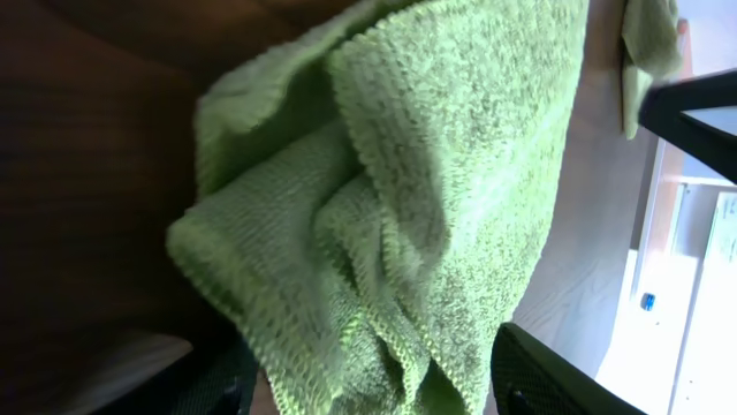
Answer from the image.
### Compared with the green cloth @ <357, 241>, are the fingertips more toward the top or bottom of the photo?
bottom

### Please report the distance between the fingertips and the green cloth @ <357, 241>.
approximately 3.2 centimetres

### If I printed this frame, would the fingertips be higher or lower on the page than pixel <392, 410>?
higher

